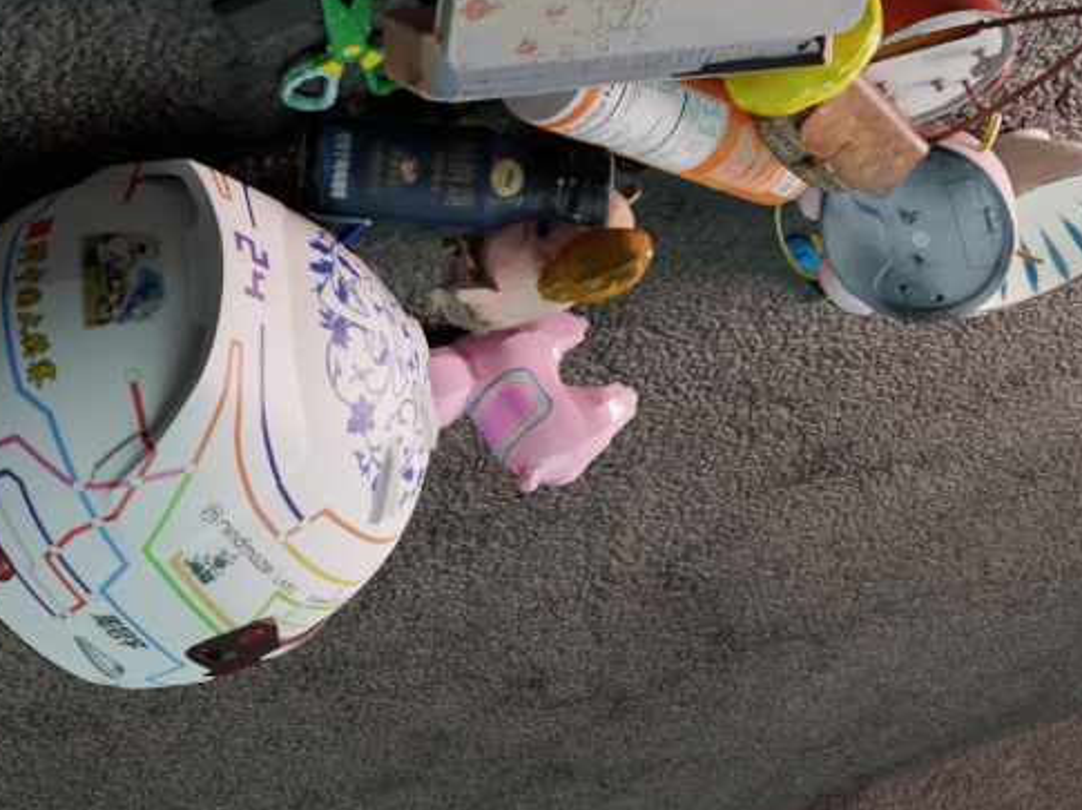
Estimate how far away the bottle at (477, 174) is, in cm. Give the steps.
Edges: (306, 167), (612, 188)
True size across the view ≈ 15.9 cm
Size in pixels = √((612 − 306)² + (188 − 167)²) = 307 px
Focal length ≈ 2050 px
Distance = focal length × true size ÷ size in pixels = 2050 × 15.9 ÷ 307 = 106.2 cm
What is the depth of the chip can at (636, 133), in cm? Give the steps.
Edges: (507, 98), (793, 198)
True size across the view ≈ 16.4 cm
Size in pixels = √((793 − 507)² + (198 − 98)²) = 303 px
Distance = focal length × true size ÷ size in pixels = 2050 × 16.4 ÷ 303 = 111.0 cm
